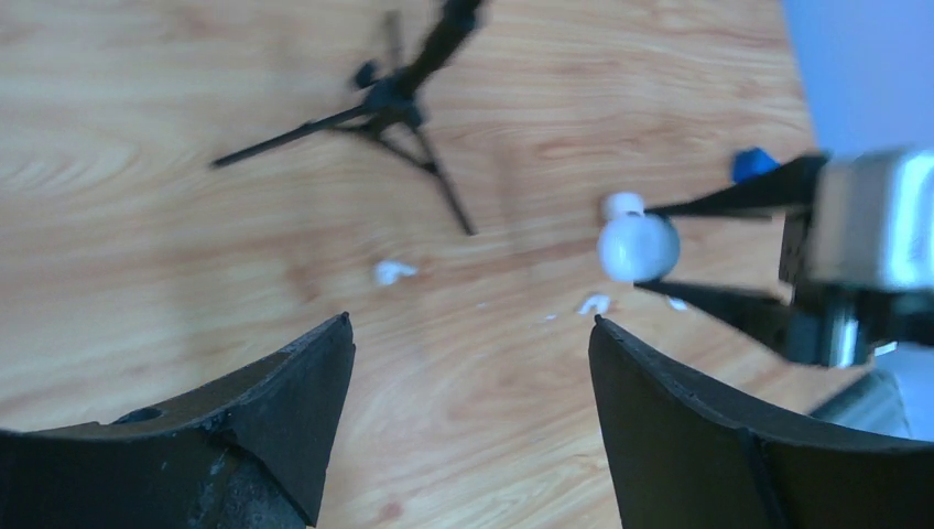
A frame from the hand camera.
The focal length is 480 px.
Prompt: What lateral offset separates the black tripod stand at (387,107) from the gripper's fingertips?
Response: 5.4 cm to the left

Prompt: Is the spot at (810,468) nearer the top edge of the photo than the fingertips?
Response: no

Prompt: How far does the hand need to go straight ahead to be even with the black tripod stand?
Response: 18.1 cm

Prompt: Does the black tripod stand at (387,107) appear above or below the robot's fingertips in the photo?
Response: above

